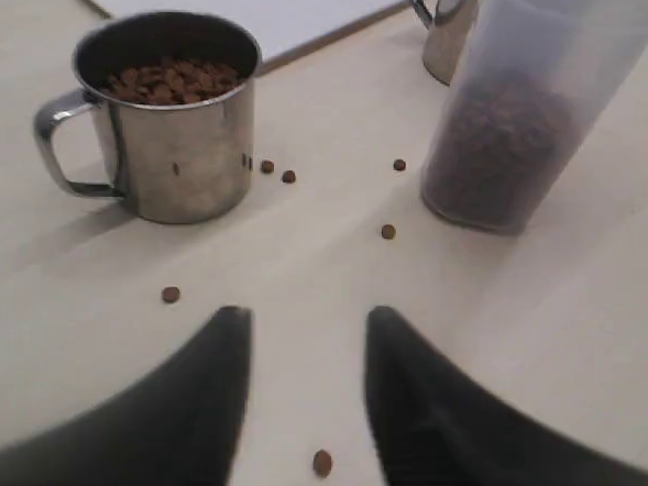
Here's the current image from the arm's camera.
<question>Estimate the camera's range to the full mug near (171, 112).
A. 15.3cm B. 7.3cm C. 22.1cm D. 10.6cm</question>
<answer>C</answer>
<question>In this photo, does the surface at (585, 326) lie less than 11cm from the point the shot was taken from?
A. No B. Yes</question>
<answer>A</answer>
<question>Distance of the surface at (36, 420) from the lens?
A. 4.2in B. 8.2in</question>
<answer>B</answer>
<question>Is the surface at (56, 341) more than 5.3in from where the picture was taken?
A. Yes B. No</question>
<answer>A</answer>
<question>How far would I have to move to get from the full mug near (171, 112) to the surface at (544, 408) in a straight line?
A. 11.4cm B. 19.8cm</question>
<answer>B</answer>
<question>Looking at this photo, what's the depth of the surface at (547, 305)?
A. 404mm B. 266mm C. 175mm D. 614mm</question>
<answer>B</answer>
